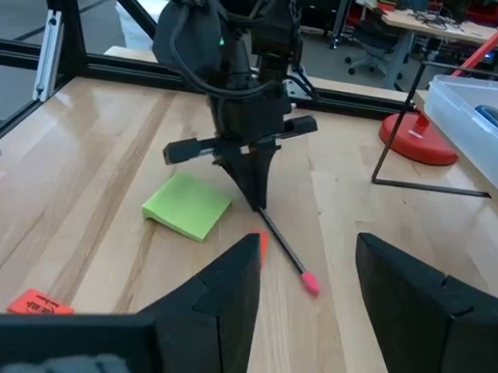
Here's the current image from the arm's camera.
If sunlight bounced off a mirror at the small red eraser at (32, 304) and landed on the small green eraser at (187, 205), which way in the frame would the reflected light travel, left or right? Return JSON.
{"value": "right"}

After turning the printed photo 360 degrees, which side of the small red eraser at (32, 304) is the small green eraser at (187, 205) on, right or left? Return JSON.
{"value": "right"}

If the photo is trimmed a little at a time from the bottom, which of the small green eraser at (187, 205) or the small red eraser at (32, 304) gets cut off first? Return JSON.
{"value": "the small red eraser"}

